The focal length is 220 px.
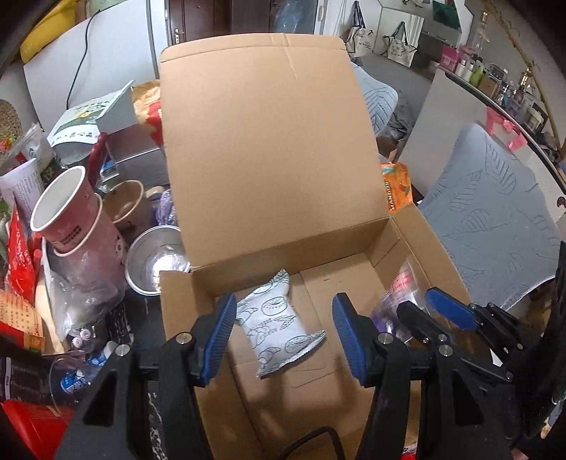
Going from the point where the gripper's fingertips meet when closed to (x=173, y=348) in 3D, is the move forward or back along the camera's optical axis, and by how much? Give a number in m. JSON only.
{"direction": "back", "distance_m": 0.064}

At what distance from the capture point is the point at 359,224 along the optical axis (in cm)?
23.0

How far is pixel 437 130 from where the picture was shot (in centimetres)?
102.0

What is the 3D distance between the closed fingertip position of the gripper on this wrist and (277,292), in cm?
10.4

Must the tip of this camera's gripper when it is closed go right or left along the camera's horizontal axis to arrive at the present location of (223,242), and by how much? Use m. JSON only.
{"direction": "left", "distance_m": 0.053}

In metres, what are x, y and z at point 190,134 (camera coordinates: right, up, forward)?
(-0.083, 0.095, 0.168)

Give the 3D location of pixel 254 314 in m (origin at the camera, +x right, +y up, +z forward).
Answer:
(-0.028, -0.077, 0.215)

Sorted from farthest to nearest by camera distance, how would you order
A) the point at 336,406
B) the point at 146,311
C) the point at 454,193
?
the point at 454,193, the point at 146,311, the point at 336,406

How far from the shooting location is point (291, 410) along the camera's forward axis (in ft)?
0.63

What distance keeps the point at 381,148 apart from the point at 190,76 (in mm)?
1625

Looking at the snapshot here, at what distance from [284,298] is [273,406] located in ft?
0.43

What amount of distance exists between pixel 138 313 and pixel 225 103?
279 mm

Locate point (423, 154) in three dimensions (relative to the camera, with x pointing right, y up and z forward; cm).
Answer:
(99.3, 59.7, 120.5)

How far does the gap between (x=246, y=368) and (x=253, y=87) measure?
0.30 metres

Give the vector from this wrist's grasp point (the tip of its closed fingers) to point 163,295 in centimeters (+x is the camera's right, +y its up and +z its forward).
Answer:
(-9.0, -0.8, 1.4)

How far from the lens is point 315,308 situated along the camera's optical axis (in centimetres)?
26.0

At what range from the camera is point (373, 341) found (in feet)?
0.24

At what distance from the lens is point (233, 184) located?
0.19 meters

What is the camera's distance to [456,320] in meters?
0.13

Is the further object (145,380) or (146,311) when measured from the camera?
(146,311)

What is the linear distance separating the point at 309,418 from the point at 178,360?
0.716 feet

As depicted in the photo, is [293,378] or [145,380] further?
[293,378]

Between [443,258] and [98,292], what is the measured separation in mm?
369

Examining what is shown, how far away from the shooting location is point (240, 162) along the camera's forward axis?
0.18 m

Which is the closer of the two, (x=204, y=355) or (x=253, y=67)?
(x=204, y=355)

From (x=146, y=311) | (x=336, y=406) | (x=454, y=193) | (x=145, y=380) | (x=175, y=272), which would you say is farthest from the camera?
(x=454, y=193)

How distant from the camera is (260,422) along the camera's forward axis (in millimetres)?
181
